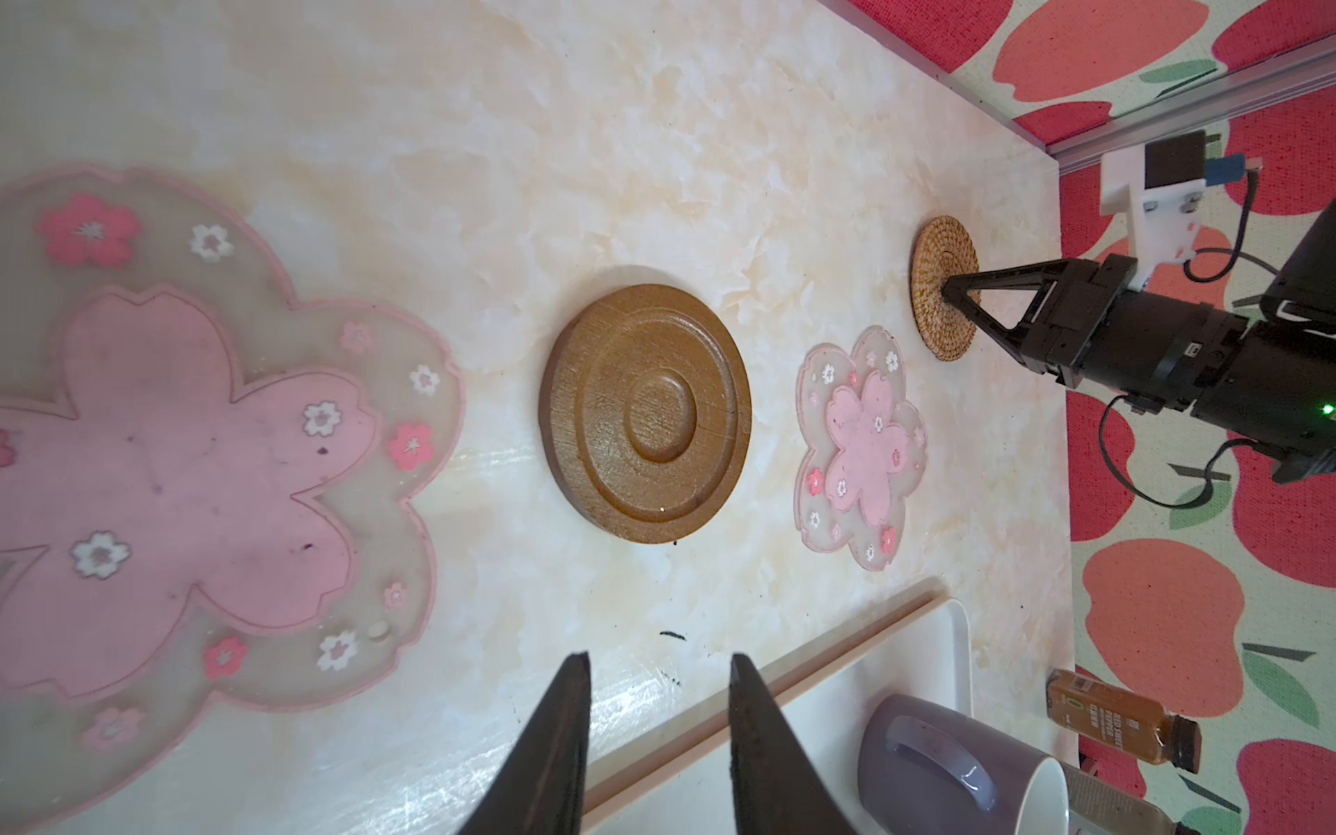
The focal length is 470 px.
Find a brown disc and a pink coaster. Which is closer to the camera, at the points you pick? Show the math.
Brown disc: at (642, 395), depth ~ 21.1 cm
Pink coaster: at (865, 436), depth ~ 31.5 cm
Compare the depths: 21.1 < 31.5
Closer: brown disc
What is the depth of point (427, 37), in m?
0.167
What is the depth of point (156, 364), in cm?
12.7
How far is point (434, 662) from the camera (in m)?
0.165
